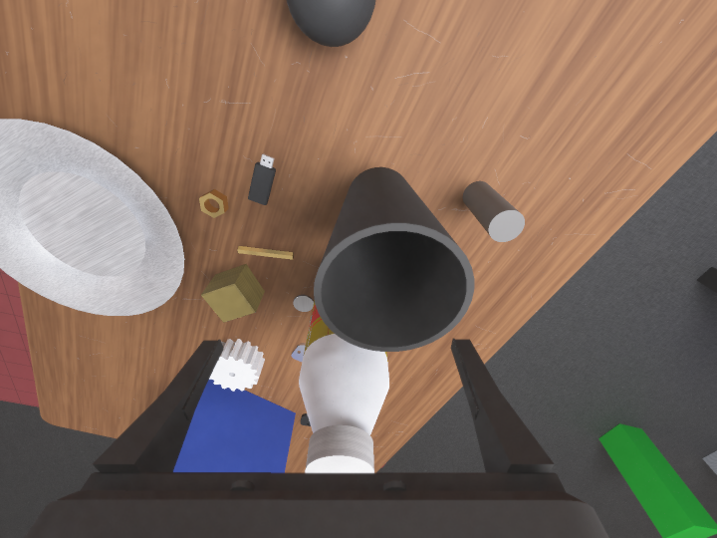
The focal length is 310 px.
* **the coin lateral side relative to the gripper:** Left.
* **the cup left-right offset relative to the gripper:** Right by 3 cm.
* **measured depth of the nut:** 22 cm.
